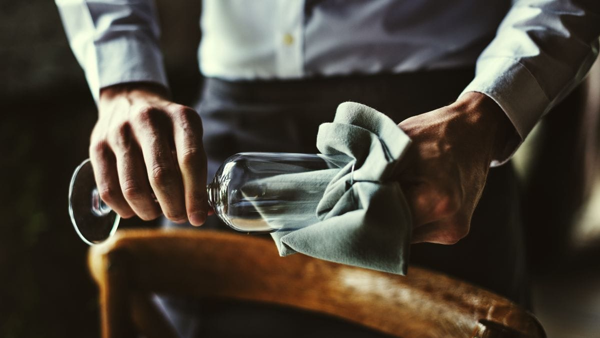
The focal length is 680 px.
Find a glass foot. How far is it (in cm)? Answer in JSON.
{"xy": [89, 207], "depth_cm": 58.4}
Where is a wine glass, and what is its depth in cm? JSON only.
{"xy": [230, 193], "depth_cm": 51.6}
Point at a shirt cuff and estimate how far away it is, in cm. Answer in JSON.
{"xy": [510, 96], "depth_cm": 55.9}
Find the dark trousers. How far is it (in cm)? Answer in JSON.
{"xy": [299, 130], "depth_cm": 80.0}
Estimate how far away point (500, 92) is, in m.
0.56
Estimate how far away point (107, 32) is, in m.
0.70
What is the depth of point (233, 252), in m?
0.71
